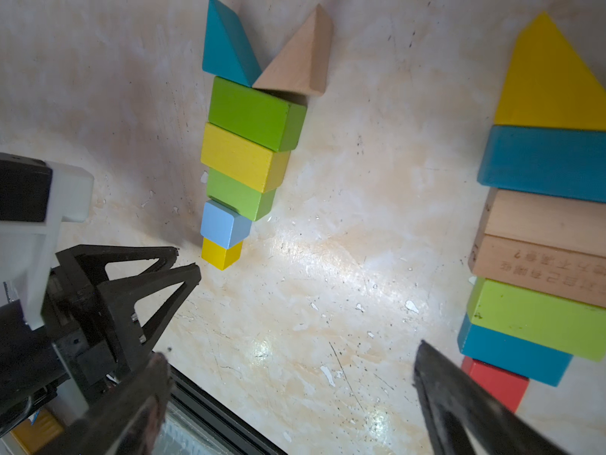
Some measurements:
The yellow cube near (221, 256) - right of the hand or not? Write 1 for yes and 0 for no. 0
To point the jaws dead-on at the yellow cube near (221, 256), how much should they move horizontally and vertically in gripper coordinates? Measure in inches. left by 2.5, down by 1.4
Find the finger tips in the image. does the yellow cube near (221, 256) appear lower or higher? higher
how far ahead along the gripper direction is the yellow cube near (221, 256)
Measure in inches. 4.7
